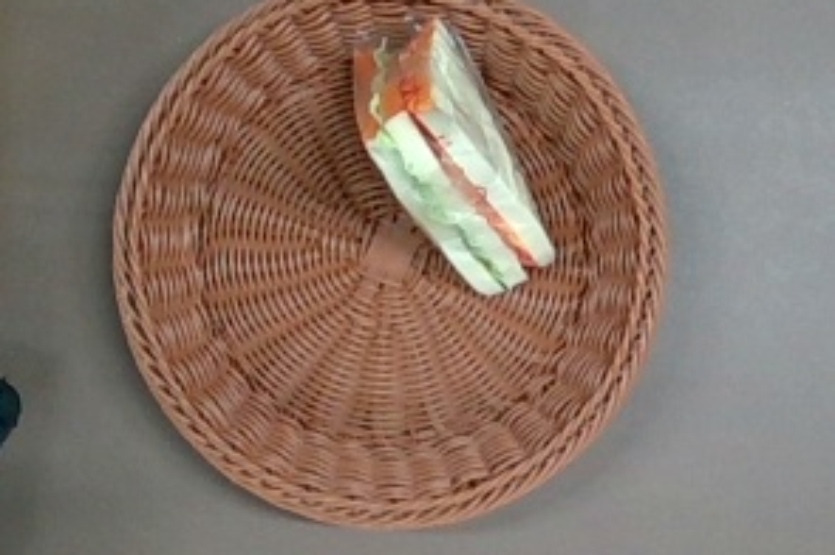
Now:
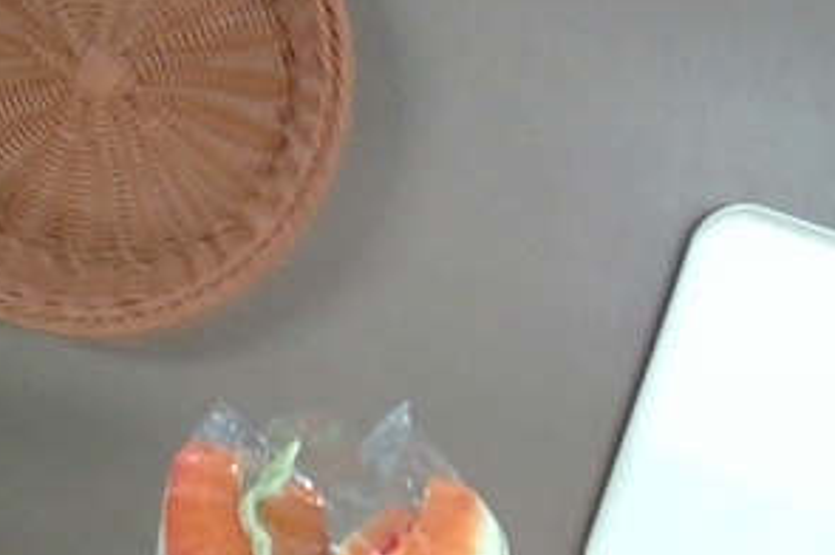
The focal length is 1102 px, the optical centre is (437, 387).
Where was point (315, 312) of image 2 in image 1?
[637, 450]
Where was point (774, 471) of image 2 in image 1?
out of view
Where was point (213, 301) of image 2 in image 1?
[560, 465]
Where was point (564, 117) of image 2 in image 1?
out of view
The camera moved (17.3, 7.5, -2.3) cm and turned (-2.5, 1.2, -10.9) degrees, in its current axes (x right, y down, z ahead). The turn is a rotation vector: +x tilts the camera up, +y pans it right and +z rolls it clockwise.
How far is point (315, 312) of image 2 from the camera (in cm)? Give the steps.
Match in image 1: (637, 450)
Lens distortion: small
With the camera's turn undone = (637, 450) rotated by (2.5, -1.2, 10.9) degrees = (602, 436)
Shift in x = 602 - 315 = 287 px
Pixels from centre = 602 - 437 = 165 px
Depth = (focal length * move right - pixels from centre * move ahead) / shift = (1102 * 17.3 - 165 * (-2.3)) / 287 = (19064.6 - (-379.5)) / 287 = 19444.1 / 287 = 67.7 cm
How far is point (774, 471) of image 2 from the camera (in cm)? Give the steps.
Match in image 1: out of view, so can't triangulate
Depth: about 69.5 cm
